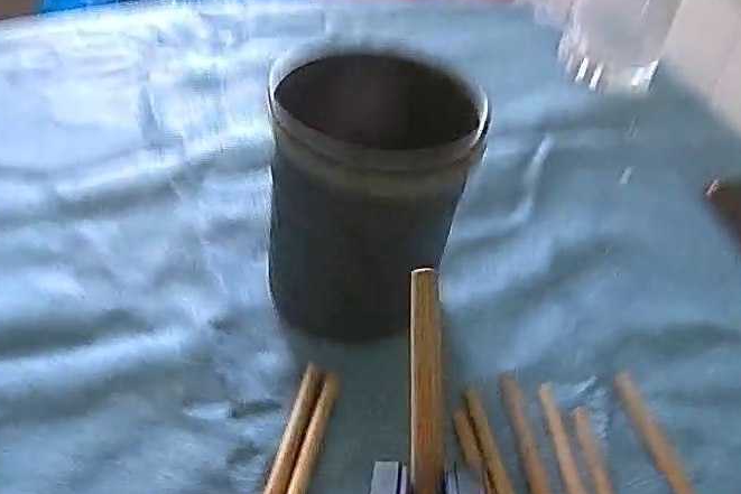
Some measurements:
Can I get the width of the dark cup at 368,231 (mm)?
70 mm.

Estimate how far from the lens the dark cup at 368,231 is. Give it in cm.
24.8 cm.

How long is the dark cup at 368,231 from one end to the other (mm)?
121 mm.

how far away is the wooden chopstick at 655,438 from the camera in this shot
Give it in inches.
11.5 in.

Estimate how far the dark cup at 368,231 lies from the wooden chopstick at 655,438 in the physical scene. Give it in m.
0.156 m.

